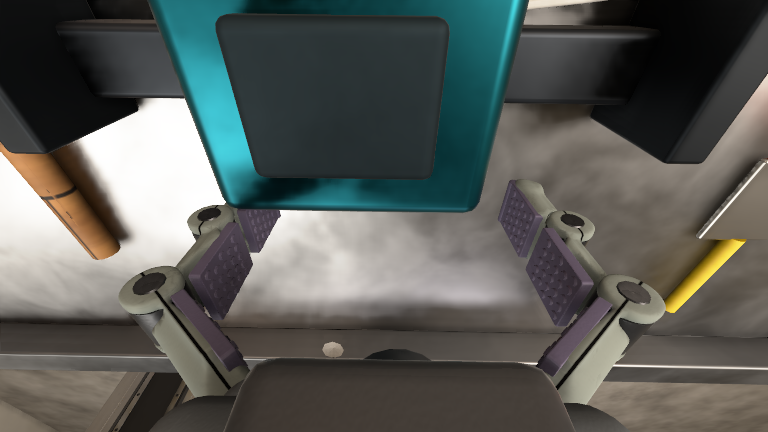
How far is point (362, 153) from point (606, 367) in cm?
8.2

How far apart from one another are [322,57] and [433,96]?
27mm

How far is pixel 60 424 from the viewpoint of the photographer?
2.892 meters

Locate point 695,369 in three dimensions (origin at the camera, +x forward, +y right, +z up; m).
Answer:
(0.245, 0.259, -0.128)

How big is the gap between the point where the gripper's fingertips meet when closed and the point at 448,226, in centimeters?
7.1

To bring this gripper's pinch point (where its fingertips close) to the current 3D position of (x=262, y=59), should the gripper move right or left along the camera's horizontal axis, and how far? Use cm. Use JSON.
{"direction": "left", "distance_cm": 3.0}

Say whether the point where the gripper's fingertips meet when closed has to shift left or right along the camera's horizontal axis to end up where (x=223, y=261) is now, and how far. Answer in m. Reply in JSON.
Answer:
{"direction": "left", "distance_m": 0.055}

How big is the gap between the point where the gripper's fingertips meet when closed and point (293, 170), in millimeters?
63

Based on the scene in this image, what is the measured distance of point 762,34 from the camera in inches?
3.32

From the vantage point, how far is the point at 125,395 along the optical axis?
0.595 m

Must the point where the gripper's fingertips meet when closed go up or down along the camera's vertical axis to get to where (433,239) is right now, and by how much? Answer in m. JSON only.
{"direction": "down", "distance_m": 0.025}

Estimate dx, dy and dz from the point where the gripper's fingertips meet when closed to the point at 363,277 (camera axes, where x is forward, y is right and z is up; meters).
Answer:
(0.088, -0.018, -0.056)

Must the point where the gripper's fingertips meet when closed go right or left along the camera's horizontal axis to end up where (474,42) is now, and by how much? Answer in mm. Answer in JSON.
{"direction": "right", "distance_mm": 19}

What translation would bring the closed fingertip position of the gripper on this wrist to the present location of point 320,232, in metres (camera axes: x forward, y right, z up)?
(0.061, -0.046, -0.020)

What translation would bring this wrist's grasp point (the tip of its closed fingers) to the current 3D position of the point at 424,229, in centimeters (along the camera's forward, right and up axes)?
(5.8, 2.5, -1.8)

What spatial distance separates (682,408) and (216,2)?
12.586 ft

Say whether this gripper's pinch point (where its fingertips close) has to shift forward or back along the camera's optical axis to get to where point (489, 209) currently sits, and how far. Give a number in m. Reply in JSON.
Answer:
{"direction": "forward", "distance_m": 0.048}

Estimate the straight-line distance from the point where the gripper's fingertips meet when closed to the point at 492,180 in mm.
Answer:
72

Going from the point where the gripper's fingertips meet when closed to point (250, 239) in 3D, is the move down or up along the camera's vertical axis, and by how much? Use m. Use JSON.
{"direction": "down", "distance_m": 0.018}

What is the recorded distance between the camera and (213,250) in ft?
0.307
